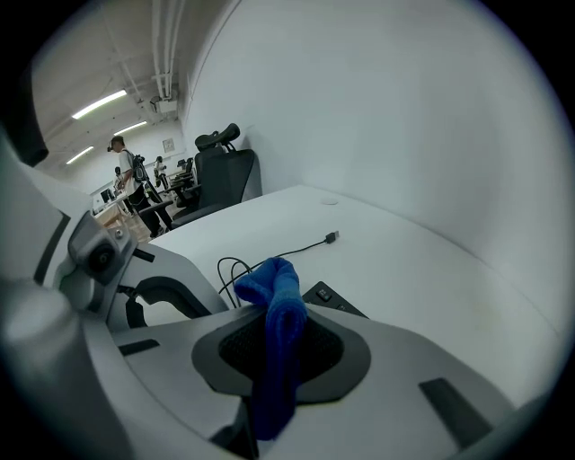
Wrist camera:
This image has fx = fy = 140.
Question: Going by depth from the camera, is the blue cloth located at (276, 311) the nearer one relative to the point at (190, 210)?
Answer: Yes

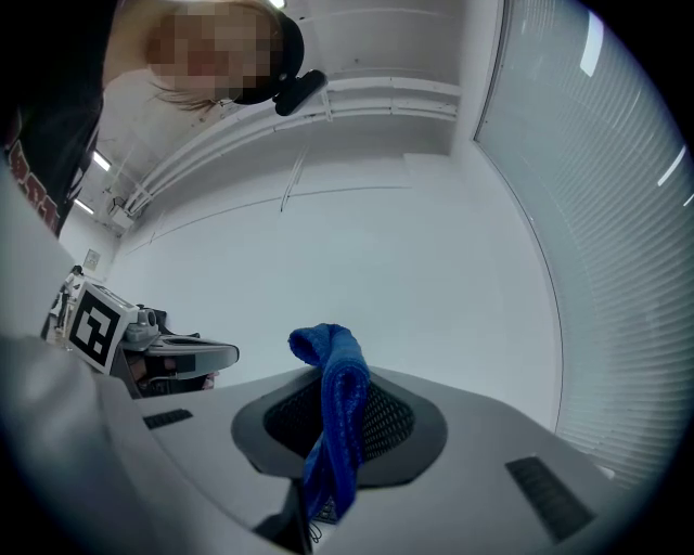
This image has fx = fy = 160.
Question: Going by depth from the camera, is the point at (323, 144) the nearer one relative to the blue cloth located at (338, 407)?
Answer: No

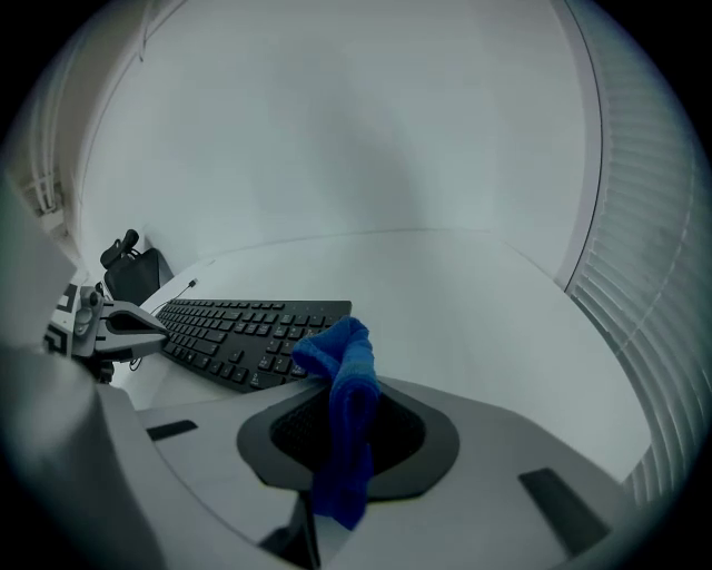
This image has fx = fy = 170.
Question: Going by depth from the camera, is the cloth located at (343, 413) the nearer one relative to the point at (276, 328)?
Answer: Yes

